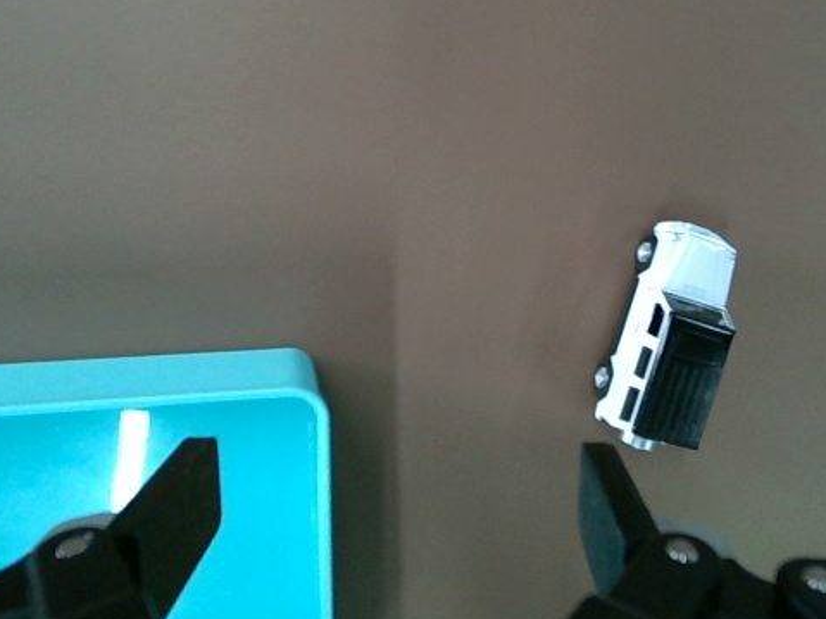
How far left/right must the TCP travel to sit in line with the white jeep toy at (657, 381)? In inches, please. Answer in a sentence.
My estimate is 4.9 in right.
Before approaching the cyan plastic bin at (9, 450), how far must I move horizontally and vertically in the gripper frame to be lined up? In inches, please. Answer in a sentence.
Shift 8.8 in left and 3.4 in down.
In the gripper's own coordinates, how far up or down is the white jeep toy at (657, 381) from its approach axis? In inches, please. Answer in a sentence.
Move the gripper 2.0 in down.
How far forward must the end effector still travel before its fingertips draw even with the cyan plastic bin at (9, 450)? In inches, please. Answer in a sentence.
That'd be 7.2 in.
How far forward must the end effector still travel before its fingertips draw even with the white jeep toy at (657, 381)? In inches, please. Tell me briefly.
Estimated 7.5 in.
